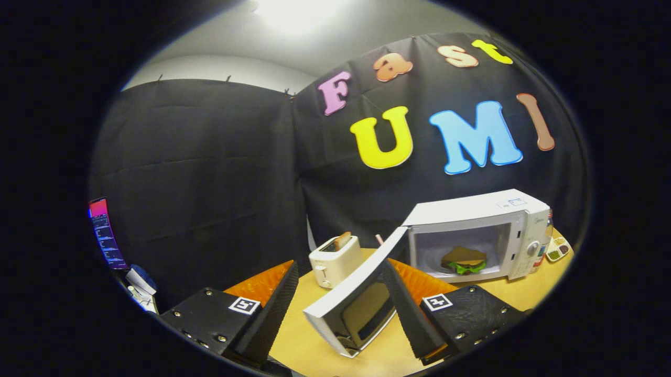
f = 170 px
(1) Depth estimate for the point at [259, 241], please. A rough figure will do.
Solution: About 832 mm
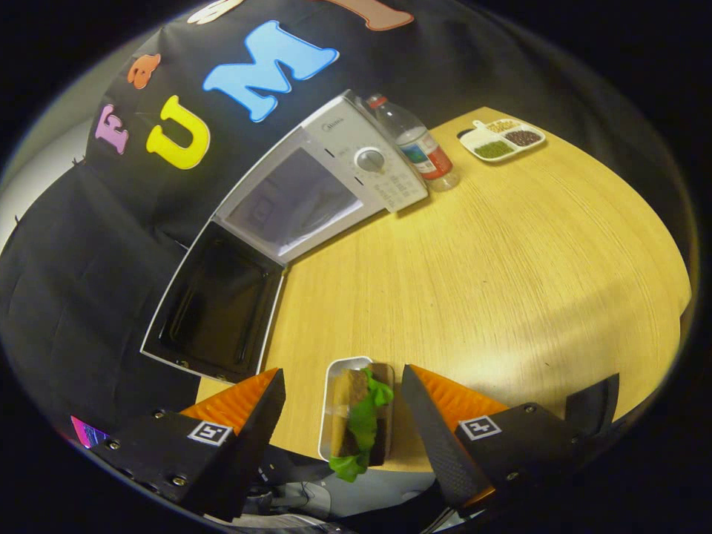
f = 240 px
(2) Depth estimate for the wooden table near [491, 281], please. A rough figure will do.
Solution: About 247 mm
